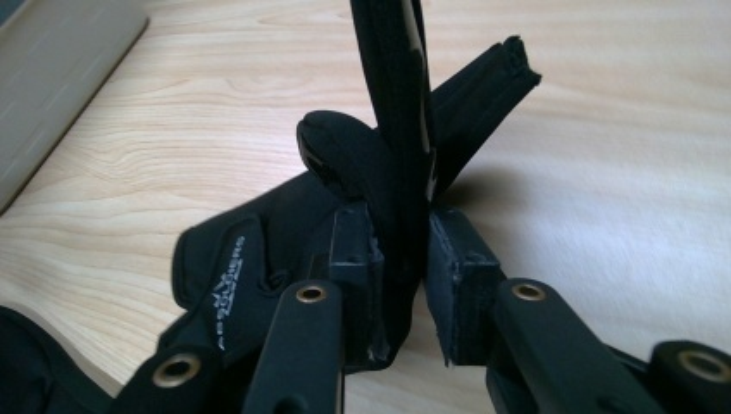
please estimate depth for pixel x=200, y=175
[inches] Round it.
Approx. 9 in
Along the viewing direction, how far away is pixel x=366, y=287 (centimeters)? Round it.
Approx. 7 cm
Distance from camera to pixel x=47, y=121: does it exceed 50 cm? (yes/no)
No
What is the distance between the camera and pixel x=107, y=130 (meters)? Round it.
Approx. 0.30 m
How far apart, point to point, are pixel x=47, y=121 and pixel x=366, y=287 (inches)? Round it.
Approx. 14 in
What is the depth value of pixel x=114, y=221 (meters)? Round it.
Approx. 0.24 m
